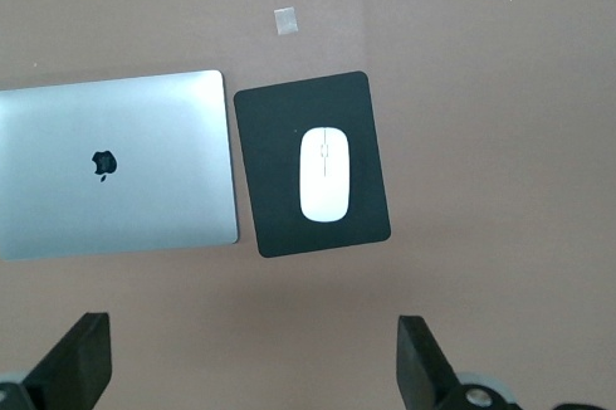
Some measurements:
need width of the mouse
5.8 cm
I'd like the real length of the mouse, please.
11.3 cm
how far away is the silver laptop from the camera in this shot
59.0 cm
